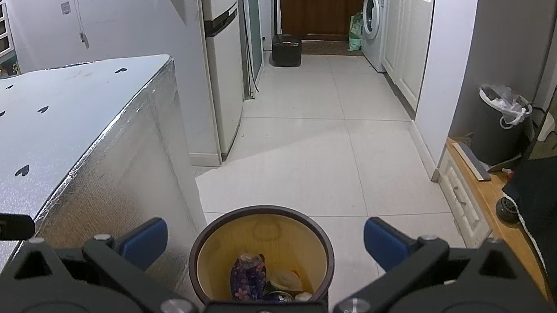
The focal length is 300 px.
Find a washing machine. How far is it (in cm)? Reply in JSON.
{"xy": [374, 21], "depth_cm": 230.7}
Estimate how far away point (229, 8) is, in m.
1.355
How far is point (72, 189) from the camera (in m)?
0.310
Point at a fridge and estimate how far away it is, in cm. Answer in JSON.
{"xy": [220, 25], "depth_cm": 126.2}
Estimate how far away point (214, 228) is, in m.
0.554
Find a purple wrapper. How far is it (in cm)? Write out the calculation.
Position in the image: (247, 275)
Edge pixels: (229, 277), (266, 277)
Size in the image = 266 - 229 = 37 px
Physical size ≈ 7.7 cm
Depth = focal length · physical size / size in the image = 300 · 7.7 / 37 = 62.4 cm
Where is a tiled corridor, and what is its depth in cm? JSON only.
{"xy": [323, 123], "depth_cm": 181.1}
